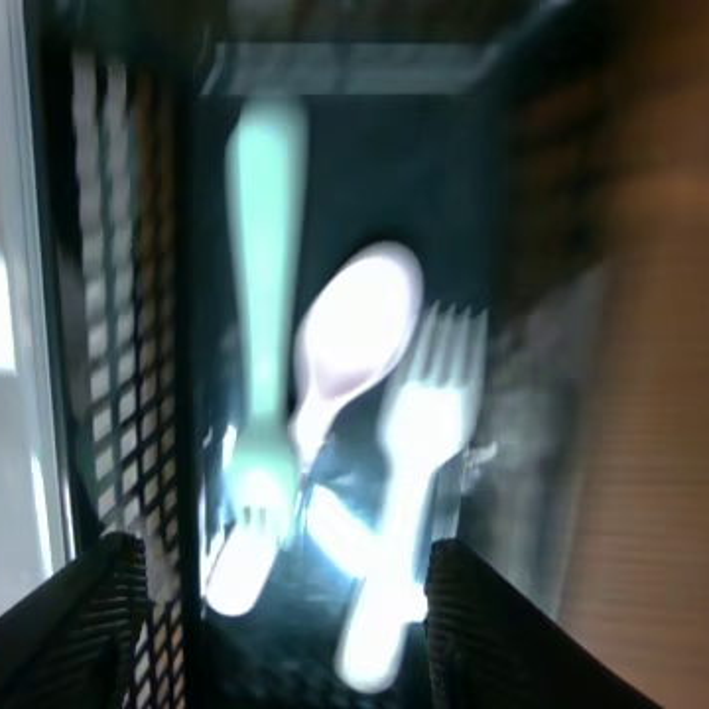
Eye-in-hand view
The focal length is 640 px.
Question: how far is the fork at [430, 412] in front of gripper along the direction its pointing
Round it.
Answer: 5 in

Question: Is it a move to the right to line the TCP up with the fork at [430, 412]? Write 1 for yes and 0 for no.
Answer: 1

